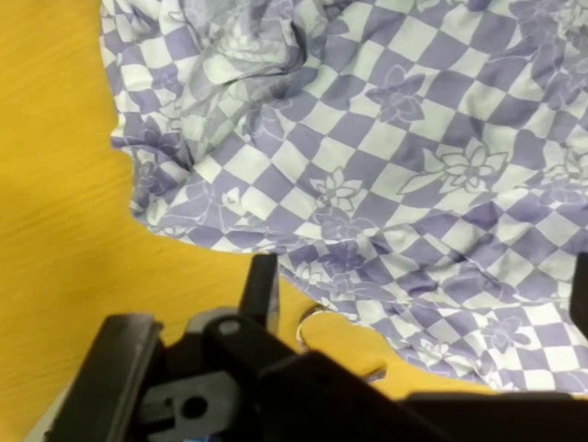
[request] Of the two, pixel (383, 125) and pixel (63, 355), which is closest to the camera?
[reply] pixel (383, 125)
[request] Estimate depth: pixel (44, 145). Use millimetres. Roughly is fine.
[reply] 358 millimeters
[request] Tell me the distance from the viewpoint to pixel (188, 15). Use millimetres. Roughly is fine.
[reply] 280 millimeters
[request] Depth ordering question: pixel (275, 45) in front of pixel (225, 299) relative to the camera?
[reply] yep
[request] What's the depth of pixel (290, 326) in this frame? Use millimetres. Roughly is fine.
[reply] 381 millimeters
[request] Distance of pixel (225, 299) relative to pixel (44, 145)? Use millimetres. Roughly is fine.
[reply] 153 millimeters
